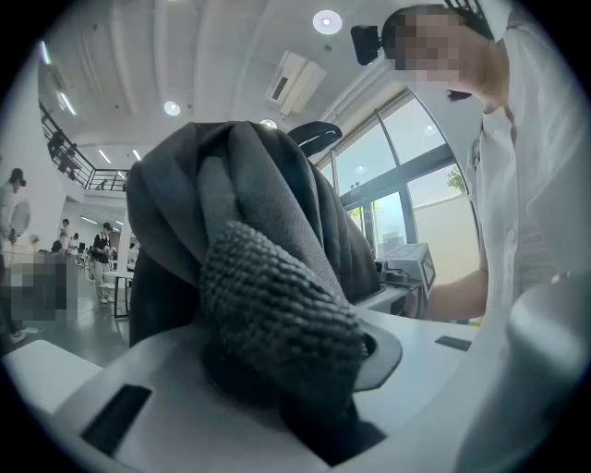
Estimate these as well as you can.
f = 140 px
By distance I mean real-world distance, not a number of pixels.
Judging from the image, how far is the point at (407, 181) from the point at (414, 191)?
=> 0.20 m
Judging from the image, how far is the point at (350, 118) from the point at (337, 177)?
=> 1.54 m
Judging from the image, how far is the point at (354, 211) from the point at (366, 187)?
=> 0.61 m
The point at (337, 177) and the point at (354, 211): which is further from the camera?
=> The point at (337, 177)
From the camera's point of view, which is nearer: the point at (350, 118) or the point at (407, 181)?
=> The point at (407, 181)
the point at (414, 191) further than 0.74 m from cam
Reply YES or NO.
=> YES
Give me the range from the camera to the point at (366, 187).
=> 2.55 m
